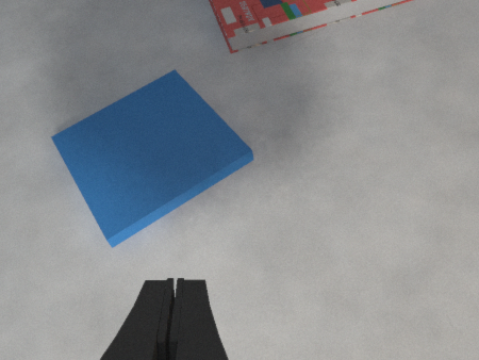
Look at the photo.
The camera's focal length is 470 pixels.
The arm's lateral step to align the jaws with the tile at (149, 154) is 2.5 cm left.
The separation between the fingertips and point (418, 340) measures 11.8 cm.
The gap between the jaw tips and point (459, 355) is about 12.9 cm.
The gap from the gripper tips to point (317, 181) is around 13.7 cm.
